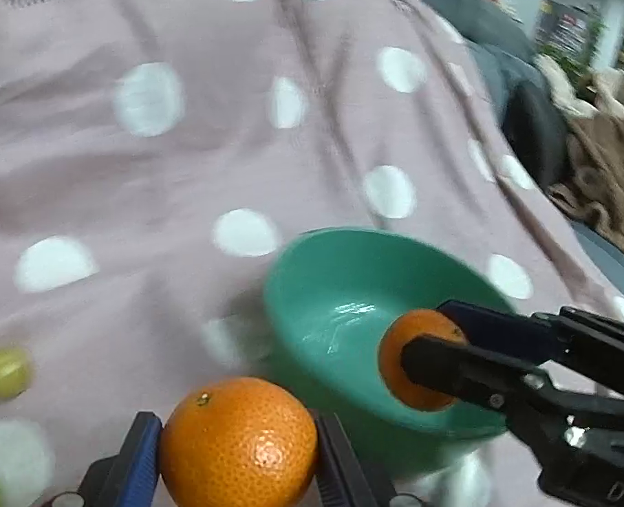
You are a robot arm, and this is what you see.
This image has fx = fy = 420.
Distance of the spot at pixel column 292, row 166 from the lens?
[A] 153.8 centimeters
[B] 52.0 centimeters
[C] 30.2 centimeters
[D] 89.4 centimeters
[B] 52.0 centimeters
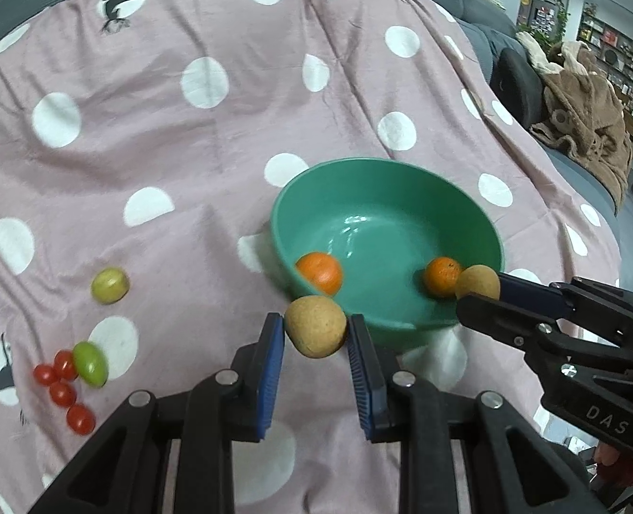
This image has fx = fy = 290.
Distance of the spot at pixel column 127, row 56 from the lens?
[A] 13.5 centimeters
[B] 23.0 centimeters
[B] 23.0 centimeters
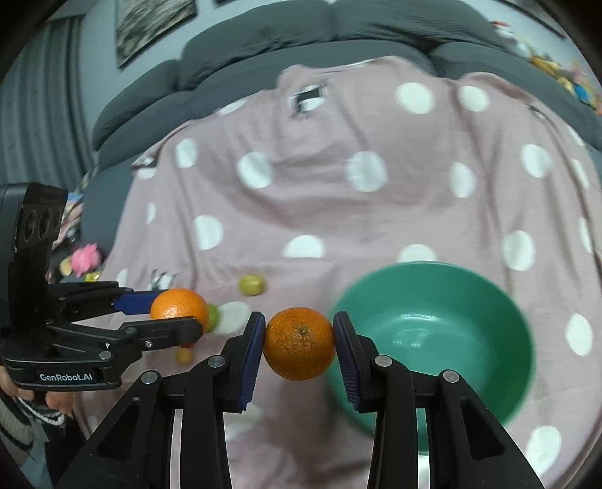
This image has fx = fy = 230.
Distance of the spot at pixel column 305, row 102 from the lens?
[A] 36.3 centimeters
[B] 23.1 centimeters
[A] 36.3 centimeters
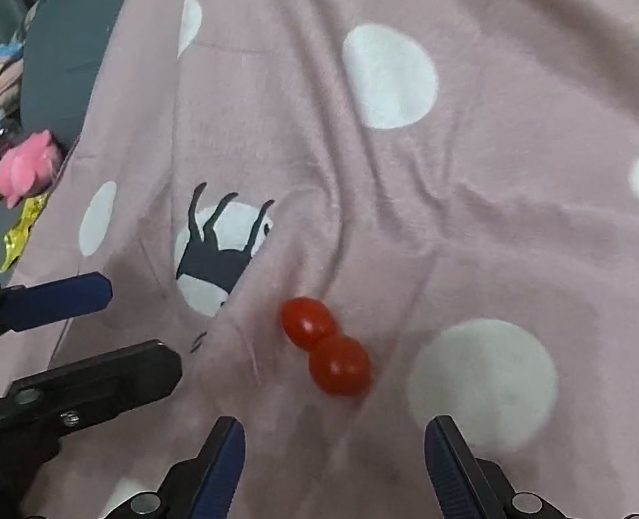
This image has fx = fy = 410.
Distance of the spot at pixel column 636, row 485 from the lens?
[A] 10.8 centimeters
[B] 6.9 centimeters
[A] 10.8 centimeters
